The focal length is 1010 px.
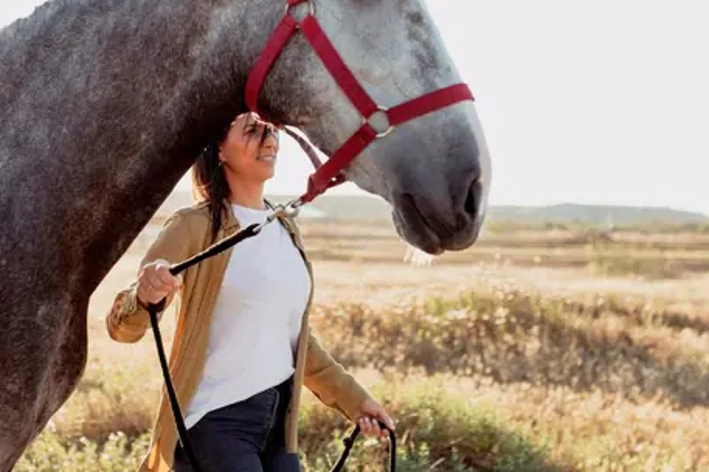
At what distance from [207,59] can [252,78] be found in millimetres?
148

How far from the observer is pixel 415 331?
1169cm

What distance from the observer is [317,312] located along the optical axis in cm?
1159

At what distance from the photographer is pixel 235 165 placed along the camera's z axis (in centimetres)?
324

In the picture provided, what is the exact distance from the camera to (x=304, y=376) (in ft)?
11.5

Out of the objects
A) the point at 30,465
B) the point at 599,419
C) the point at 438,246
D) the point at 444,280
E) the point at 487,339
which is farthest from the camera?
the point at 444,280

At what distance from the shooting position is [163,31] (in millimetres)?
2550

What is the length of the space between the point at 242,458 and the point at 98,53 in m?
1.26

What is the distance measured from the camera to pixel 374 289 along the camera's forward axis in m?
15.0

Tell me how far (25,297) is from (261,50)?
2.77 ft

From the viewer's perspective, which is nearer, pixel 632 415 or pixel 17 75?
pixel 17 75

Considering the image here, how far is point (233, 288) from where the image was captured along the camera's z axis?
3.16 meters

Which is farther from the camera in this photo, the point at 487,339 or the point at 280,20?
the point at 487,339

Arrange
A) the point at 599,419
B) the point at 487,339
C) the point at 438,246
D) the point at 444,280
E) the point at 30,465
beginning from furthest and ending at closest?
the point at 444,280, the point at 487,339, the point at 599,419, the point at 30,465, the point at 438,246

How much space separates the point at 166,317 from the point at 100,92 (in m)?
10.4

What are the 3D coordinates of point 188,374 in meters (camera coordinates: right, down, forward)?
(-0.51, 0.42, 3.06)

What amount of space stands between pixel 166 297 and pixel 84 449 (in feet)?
14.4

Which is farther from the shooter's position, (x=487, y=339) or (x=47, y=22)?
(x=487, y=339)

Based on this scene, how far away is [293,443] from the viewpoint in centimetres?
321

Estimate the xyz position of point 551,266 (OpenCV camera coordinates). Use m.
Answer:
(5.44, 0.83, 28.18)

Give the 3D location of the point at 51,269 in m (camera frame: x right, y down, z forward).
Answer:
(-0.77, 0.08, 2.52)

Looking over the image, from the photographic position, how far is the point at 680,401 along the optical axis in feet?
34.2

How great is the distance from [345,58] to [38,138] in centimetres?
85
